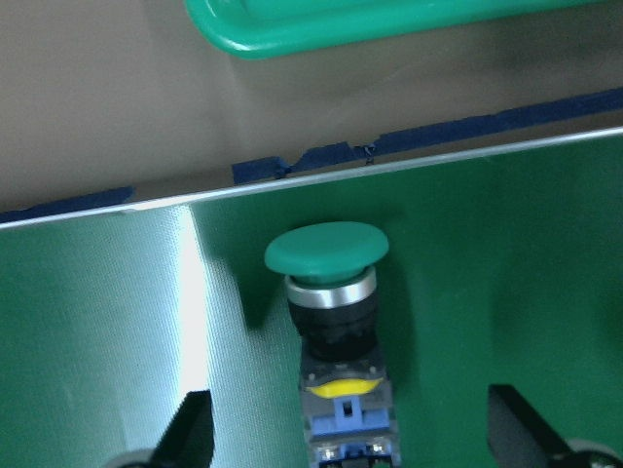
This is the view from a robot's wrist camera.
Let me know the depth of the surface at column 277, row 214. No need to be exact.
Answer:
Estimated at 6 in.
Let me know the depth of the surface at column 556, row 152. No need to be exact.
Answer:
Estimated at 6 in.
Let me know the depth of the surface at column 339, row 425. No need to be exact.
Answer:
Estimated at 6 in.
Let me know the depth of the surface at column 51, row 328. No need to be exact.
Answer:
Estimated at 7 in.
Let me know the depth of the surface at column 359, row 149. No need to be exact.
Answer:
Estimated at 9 in.
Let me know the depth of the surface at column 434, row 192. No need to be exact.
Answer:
Estimated at 6 in.
